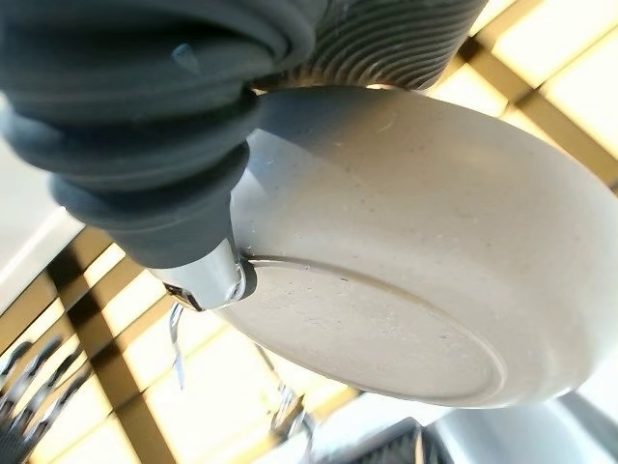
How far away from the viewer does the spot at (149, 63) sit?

Approximately 4.3 cm

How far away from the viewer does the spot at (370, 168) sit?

Approximately 8.1 cm

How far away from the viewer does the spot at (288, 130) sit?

Approximately 9.2 cm

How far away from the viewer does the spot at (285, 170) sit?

Approximately 9.0 cm

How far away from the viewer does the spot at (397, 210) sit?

Approximately 8.1 cm

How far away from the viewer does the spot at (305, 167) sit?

Approximately 8.7 cm

